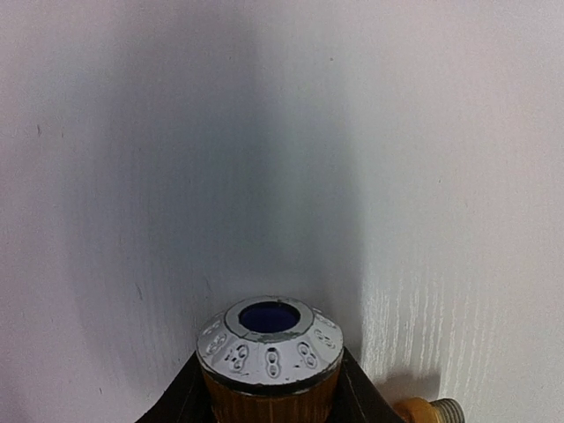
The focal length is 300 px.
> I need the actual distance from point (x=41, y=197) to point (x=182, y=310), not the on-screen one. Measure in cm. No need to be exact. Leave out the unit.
7
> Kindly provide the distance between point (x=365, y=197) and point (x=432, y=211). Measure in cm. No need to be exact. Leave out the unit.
3
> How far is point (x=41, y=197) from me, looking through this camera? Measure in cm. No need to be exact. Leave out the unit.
9
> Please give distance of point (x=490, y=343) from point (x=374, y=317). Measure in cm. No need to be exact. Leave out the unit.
6
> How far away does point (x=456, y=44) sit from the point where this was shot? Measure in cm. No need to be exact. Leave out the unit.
9
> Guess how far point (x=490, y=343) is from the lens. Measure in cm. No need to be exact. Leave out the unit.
10
